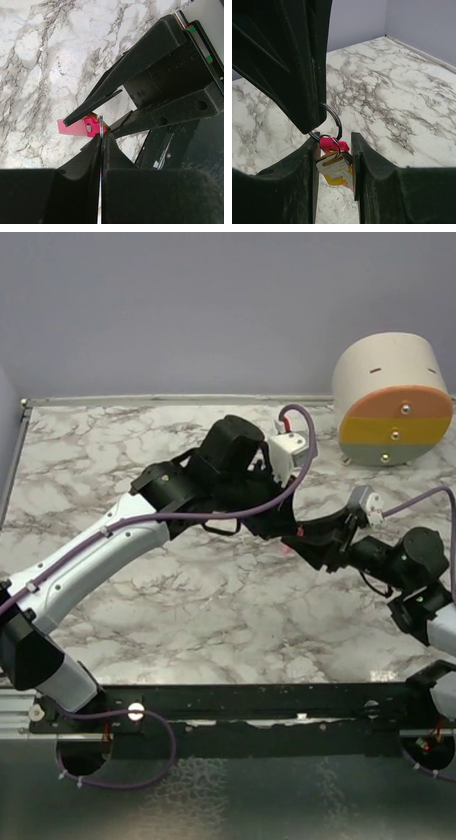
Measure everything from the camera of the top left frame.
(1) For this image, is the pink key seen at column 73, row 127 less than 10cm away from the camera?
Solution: no
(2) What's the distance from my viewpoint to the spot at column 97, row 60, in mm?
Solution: Estimated at 426mm.
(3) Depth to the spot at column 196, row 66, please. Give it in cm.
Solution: About 12.5cm.
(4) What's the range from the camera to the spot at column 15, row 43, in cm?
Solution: 36.8cm or so.
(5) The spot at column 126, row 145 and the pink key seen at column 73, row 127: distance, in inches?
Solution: Approximately 10.5in.
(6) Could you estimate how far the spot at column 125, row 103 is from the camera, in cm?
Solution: 44.3cm from the camera.
